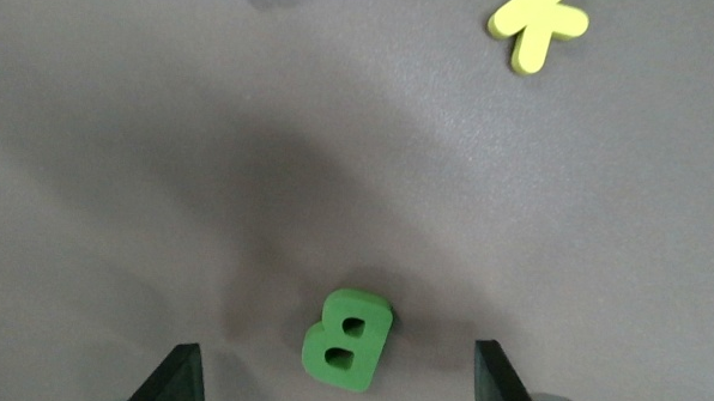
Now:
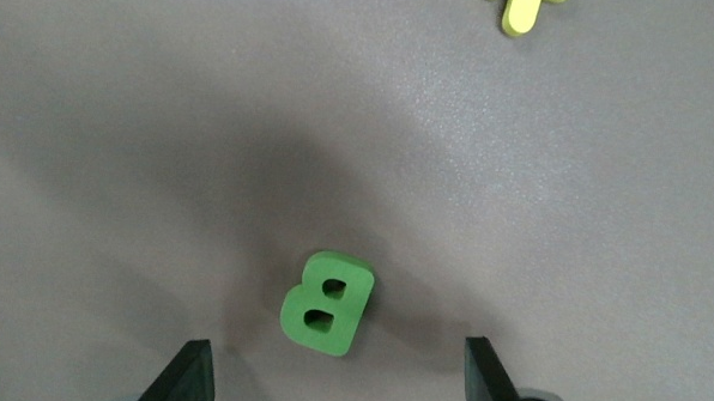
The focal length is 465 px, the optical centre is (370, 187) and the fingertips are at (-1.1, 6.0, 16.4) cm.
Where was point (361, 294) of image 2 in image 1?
[380, 331]
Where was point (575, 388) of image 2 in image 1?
[590, 394]
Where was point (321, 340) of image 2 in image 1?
[342, 377]
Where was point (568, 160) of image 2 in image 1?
[579, 193]
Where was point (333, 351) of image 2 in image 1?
[355, 387]
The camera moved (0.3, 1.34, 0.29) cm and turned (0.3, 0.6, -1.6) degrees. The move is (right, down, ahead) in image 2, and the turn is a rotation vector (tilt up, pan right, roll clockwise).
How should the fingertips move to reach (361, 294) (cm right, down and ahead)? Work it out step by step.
In image 1: (380, 331)
Lens distortion: small
With the camera's turn undone = (380, 331) rotated by (-0.3, -0.6, 1.6) degrees = (371, 334)
Shift in y = 334 - 294 = 40 px
Pixels from centre = 334 - 187 = 147 px
Depth = (focal length * move down - pixels from centre * move ahead) / shift = (465 * 1.34 - 147 * 0.29) / 40 = (623.1 - 42.63) / 40 = 580.47 / 40 = 14.5 cm
Right of the camera = (x - centre x) * depth / focal length = (361 - 370) * 14.5 / 465 = -0.3 cm
Down from the camera = (y - centre y) * depth / focal length = (294 - 187) * 14.5 / 465 = 3.3 cm
From the fingertips = (right, down, depth) - fingertips = (-0.3, 3.3, 14.5) - (-1.1, 6.0, 16.4) = (0.8, -2.7, -1.9) cm
Is that point where the fingertips would close? no
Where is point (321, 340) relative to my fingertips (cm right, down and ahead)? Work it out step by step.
In image 1: (342, 377)
Lens distortion: small
With the camera's turn undone = (342, 377) rotated by (-0.3, -0.6, 1.6) degrees = (332, 379)
Shift in y = 379 - 340 = 39 px
Pixels from centre = 379 - 187 = 192 px
Depth = (focal length * move down - pixels from centre * move ahead) / shift = (465 * 1.34 - 192 * 0.29) / 39 = (623.1 - 55.68) / 39 = 567.42 / 39 = 14.5 cm
Right of the camera = (x - centre x) * depth / focal length = (321 - 370) * 14.5 / 465 = -1.5 cm
Down from the camera = (y - centre y) * depth / focal length = (340 - 187) * 14.5 / 465 = 4.8 cm
From the fingertips = (right, down, depth) - fingertips = (-1.5, 4.8, 14.5) - (-1.1, 6.0, 16.4) = (-0.4, -1.2, -1.9) cm
Is that point where the fingertips would close? maybe
